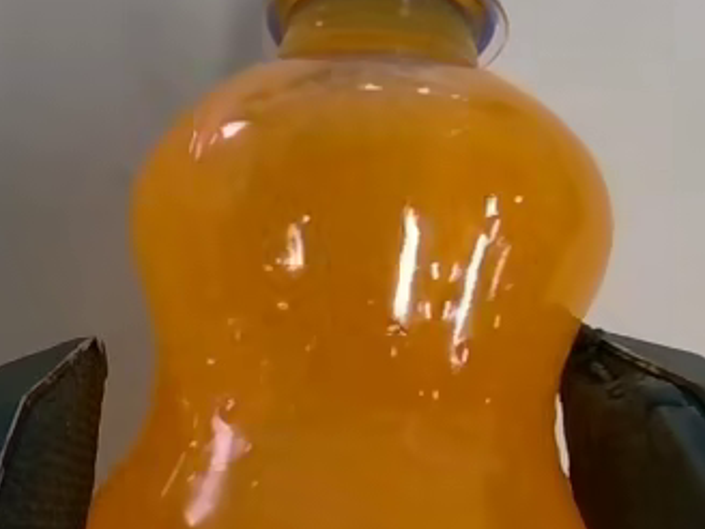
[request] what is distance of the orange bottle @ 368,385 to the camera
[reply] Somewhere near 3.2 in.
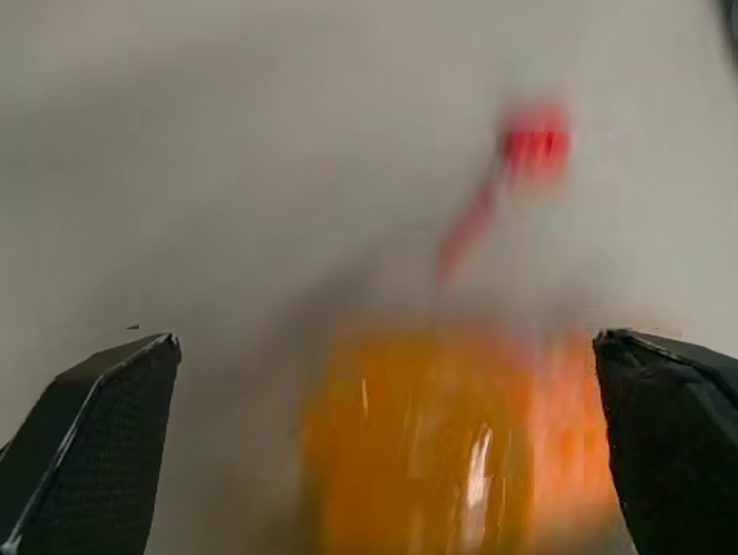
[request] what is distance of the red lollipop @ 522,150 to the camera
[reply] Somewhere near 9.3 in.
